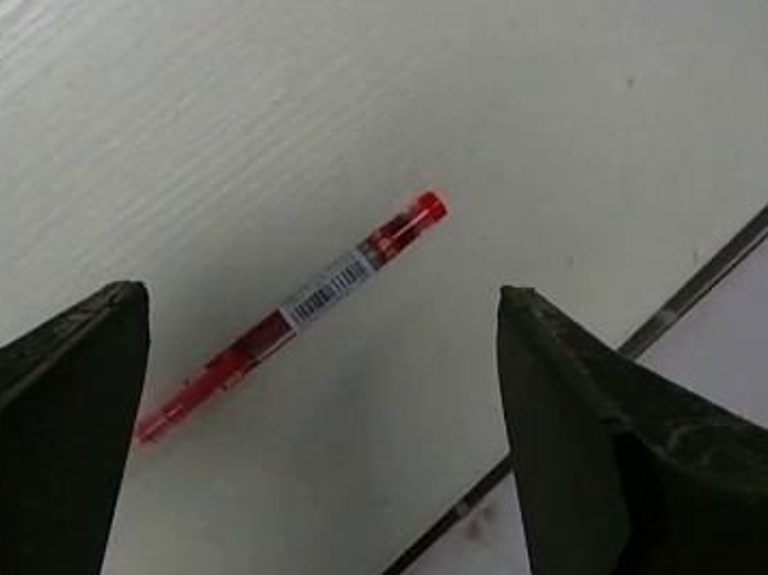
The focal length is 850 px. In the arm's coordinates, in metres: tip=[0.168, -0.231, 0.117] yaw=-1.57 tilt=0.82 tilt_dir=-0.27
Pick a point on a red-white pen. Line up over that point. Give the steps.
Red-white pen: pixel (425, 212)
Spot straight below the gripper: (236, 231)
Gap right in the picture ≈ 0.056 m
Gap up in the picture ≈ 0.004 m
Picture right, in the arm's axes = (cos(yaw), sin(yaw)) = (cos(-1.57), sin(-1.57)) = (0.001, -1.000)
Picture up, in the arm's axes = (-sin(yaw), cos(yaw)) = (1.000, 0.001)
Move = gap right * picture right + gap up * picture up = 0.056 * (0.001, -1.000) + 0.004 * (1.000, 0.001) = (0.004, -0.056) m
New position = tip + move = (0.168, -0.231) + (0.004, -0.056) = (0.172, -0.287) m
Length of the move = sqrt(0.004^2 + (-0.056)^2) = 0.056 m
Lined up before the move (within 0.02 m)? 0.056 >= 0.02, so no
